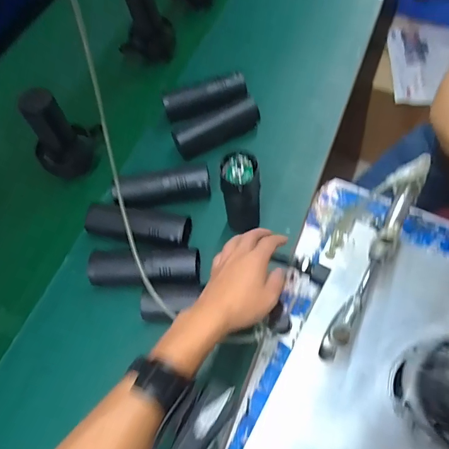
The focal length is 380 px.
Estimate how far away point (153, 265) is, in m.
0.562
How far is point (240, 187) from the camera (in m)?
0.549
